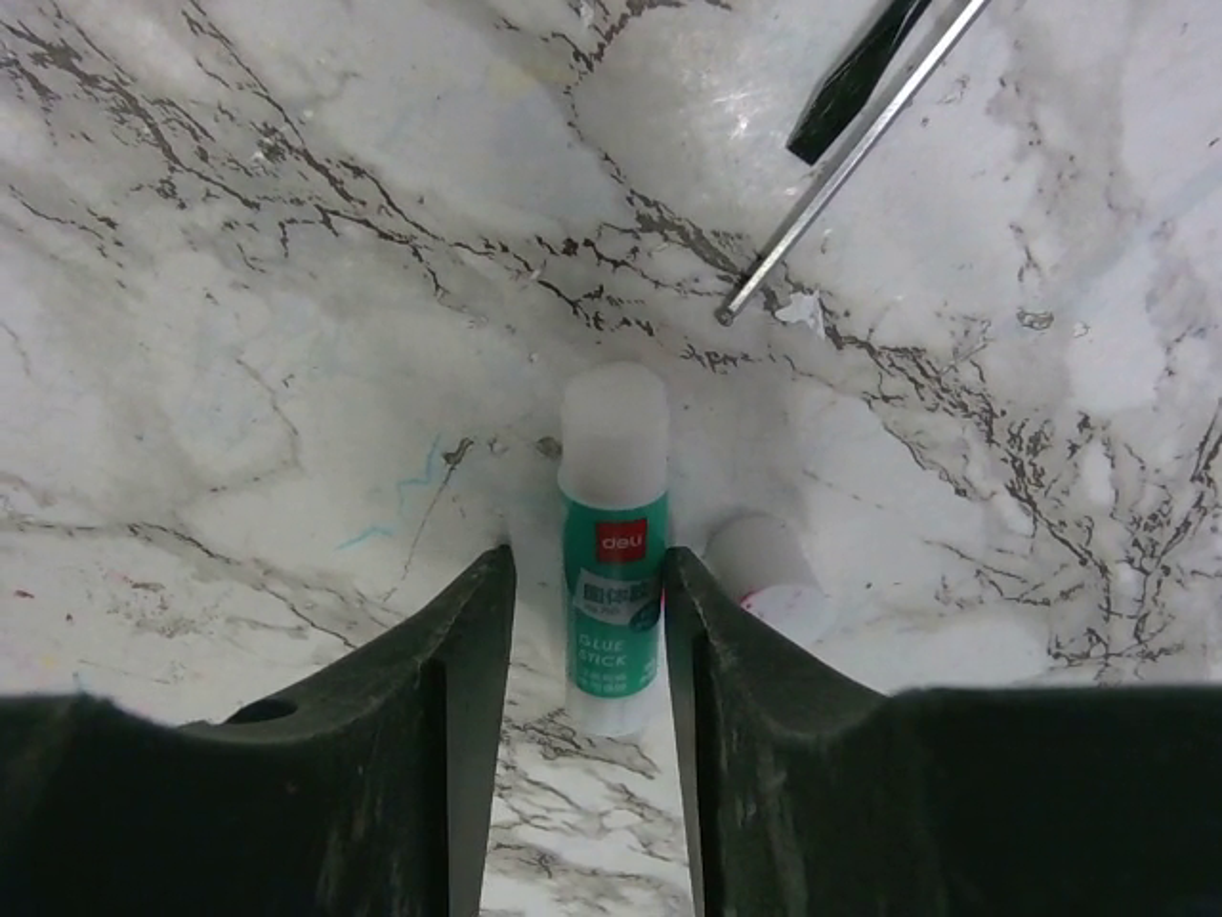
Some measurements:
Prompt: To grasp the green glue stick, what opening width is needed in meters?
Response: 0.018 metres

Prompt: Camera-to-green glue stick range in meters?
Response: 0.128 metres

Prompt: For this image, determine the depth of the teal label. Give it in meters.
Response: 0.131 metres

